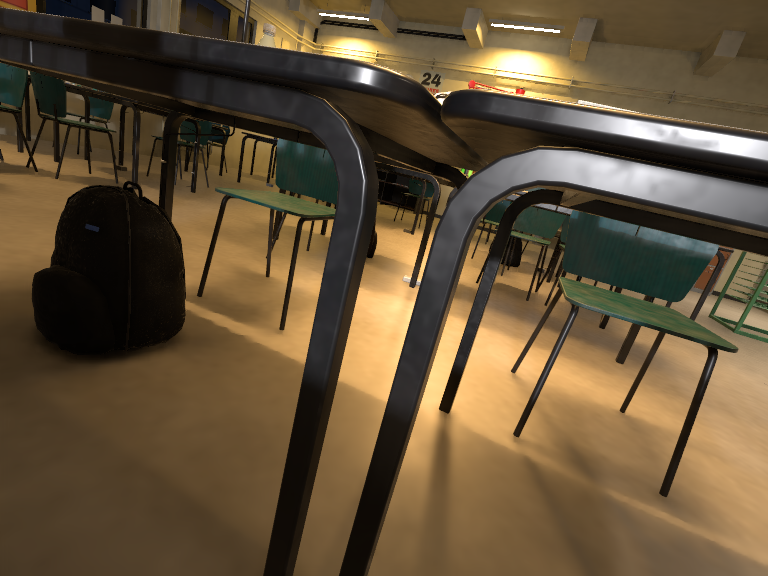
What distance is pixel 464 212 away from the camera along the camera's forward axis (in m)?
0.380

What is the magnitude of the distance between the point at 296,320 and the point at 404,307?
677mm

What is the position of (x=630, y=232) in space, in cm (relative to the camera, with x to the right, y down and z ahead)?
(85.3, -19.2, 129.6)

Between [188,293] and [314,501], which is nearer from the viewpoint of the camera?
[314,501]

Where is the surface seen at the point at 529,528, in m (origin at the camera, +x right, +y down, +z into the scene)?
(0.319, 0.527, 0.822)

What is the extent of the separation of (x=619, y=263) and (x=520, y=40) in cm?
778.6

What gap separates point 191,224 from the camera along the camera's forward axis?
2.641m

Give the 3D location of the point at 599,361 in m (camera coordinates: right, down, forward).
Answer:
(1.126, 0.384, 1.957)

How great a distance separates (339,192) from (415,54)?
9.111m

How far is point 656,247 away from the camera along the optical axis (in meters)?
1.275

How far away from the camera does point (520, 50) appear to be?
7.277 m

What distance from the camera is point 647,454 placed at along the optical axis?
1.218 metres

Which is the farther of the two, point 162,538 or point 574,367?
point 574,367

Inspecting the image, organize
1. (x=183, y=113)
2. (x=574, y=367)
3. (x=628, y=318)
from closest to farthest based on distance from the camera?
1. (x=628, y=318)
2. (x=183, y=113)
3. (x=574, y=367)

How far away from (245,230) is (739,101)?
805.2cm

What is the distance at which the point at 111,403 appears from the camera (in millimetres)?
877

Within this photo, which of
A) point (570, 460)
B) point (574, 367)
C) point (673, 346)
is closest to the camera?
point (570, 460)

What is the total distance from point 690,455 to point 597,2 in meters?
6.844

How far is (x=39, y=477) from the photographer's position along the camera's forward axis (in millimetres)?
670

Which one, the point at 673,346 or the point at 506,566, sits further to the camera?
the point at 673,346

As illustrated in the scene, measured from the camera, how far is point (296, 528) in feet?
1.710

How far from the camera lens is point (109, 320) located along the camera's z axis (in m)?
0.992

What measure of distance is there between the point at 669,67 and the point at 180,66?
8.687 meters
